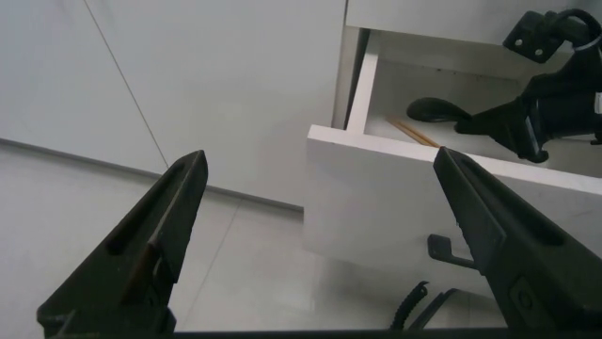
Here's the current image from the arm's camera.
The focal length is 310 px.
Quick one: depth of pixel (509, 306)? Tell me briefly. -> Depth: 8.2 centimetres.
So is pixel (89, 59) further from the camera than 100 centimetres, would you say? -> No.
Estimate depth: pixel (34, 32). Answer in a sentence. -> That's 52.0 centimetres.
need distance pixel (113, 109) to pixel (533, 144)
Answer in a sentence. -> They're about 70.3 centimetres apart.
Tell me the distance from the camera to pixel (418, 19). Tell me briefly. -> Maybe 35.9 centimetres.
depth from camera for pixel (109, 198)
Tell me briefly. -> Looks like 83.4 centimetres.
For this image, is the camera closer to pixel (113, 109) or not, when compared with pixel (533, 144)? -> No.
